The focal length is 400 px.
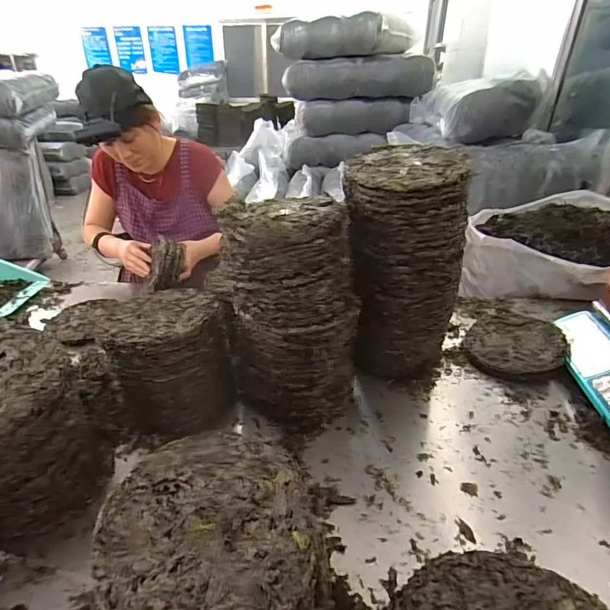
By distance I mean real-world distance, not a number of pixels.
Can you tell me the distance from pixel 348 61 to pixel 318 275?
229.1cm

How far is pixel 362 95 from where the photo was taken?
2546 millimetres

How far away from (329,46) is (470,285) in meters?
1.767

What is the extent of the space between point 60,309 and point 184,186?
0.509 meters

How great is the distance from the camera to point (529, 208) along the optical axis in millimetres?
1474

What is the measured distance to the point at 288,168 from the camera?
8.756ft

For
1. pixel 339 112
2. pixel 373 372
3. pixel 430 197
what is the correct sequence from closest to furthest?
pixel 430 197, pixel 373 372, pixel 339 112

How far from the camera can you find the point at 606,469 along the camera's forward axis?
69.0 centimetres

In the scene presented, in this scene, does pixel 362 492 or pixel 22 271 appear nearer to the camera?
pixel 362 492

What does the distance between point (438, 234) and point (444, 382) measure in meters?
0.365

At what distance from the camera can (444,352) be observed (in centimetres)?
96.0

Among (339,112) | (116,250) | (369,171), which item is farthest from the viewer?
(339,112)

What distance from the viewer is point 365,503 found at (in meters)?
0.616

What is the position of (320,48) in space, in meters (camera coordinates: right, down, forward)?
(0.086, -1.514, 2.341)

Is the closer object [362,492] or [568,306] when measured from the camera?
[362,492]

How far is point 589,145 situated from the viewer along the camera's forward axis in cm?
174.2

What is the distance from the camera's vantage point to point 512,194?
1.637 meters

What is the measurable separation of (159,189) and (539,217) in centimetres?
125.6

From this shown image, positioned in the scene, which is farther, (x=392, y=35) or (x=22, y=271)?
(x=392, y=35)

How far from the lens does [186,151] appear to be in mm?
1202

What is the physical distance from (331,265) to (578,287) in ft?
2.984

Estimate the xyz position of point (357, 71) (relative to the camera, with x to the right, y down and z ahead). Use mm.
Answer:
(317, -1427, 2436)

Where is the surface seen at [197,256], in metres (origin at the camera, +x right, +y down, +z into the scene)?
(-0.308, -0.139, 1.117)
